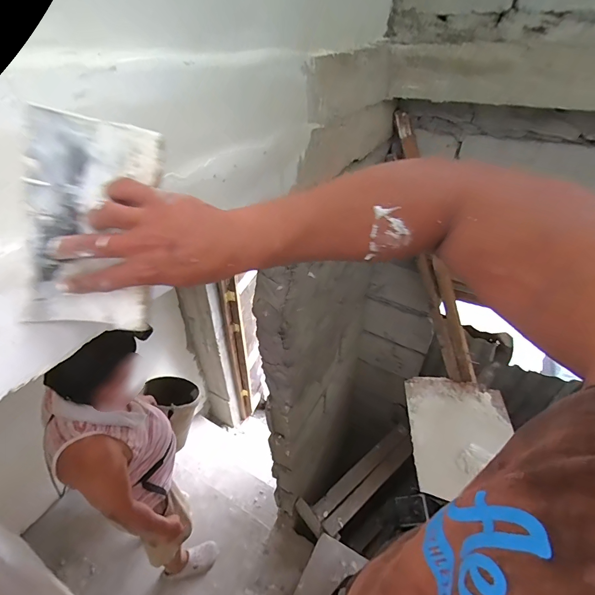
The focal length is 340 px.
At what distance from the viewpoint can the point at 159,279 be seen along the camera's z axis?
0.323 m

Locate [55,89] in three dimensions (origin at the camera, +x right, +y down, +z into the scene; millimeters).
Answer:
(-221, -190, 313)

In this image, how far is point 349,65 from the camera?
0.732 meters

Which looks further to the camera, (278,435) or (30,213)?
(278,435)

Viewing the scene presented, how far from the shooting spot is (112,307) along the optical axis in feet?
1.197

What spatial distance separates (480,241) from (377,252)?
0.088m

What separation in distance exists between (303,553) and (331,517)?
0.224m

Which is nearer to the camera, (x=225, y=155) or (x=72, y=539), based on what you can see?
(x=225, y=155)

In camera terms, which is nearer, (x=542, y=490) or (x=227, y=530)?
(x=542, y=490)

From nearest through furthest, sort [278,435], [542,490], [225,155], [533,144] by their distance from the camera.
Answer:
[542,490] < [225,155] < [533,144] < [278,435]

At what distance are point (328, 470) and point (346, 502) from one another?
0.167 meters

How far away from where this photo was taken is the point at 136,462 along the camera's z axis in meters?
1.129

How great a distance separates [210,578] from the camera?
1.758m

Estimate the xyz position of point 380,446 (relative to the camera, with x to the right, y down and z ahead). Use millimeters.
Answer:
(429, 764, 1766)

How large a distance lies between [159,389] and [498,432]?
1573 mm

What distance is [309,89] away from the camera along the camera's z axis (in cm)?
62.2

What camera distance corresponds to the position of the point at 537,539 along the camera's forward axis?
0.645 feet

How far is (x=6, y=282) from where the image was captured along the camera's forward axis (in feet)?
1.009

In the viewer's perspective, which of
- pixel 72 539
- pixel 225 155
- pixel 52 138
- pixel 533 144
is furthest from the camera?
pixel 72 539

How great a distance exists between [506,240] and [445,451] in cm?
112.0

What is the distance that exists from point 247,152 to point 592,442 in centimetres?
52.3

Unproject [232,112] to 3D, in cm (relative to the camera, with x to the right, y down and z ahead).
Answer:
(-9.5, -27.1, 49.8)

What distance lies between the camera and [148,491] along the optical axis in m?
1.227
